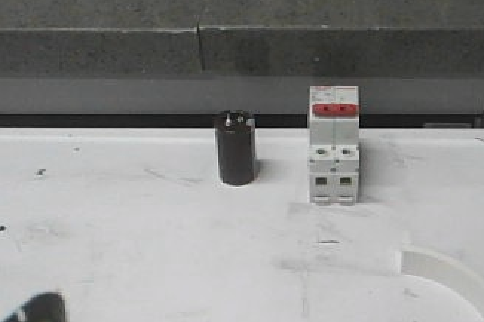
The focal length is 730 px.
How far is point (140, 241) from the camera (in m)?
0.509
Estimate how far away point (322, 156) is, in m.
0.508
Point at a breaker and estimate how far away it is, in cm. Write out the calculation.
Pixel: (331, 143)
Endpoints: (334, 86), (334, 202)
Size in pixels = 202 − 86 = 116 px
Real size ≈ 8.3 cm
Depth = focal length × real size / size in pixels = 730 × 8.3 / 116 = 52.2 cm
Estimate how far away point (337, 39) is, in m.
0.553
